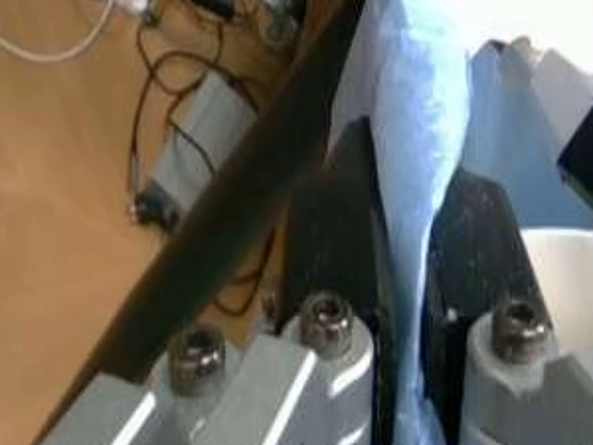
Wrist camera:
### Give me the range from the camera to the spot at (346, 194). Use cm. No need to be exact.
approximately 11cm

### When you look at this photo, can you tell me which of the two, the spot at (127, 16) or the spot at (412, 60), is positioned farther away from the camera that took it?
the spot at (127, 16)

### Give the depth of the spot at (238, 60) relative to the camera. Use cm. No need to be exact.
approximately 135cm

